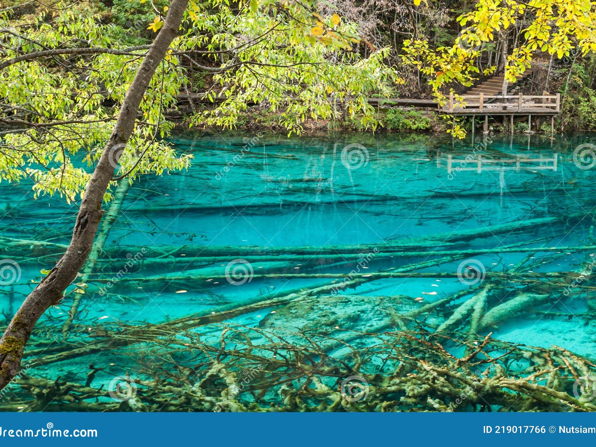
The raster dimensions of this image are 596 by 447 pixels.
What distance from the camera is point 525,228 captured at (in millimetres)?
11905

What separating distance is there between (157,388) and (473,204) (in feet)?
33.1

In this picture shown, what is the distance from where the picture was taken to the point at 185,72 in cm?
2317

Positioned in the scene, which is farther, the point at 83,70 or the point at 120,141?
the point at 83,70

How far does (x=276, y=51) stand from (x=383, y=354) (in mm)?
3585

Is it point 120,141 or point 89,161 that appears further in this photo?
point 89,161

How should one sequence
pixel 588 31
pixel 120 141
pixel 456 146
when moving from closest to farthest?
pixel 120 141
pixel 588 31
pixel 456 146

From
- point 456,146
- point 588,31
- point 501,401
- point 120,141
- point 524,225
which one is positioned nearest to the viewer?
point 120,141

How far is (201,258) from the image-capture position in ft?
32.3

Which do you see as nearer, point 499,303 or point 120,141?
point 120,141

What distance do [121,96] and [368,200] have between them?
8853 millimetres

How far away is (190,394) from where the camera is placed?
566 centimetres

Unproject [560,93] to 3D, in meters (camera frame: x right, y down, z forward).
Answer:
(11.83, -5.86, 25.98)

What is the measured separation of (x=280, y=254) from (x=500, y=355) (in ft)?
14.5

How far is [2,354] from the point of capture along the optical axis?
266 centimetres

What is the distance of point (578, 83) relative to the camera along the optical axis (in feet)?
85.6

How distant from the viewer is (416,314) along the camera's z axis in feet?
25.3

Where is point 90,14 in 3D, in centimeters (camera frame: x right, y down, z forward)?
(-222, -224, 617)

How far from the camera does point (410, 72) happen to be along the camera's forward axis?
26.6m

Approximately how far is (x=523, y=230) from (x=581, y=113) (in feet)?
54.7

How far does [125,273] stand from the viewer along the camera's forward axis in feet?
30.1

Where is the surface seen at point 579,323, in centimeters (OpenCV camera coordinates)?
(366, 130, 749)

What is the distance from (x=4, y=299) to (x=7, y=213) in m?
4.99
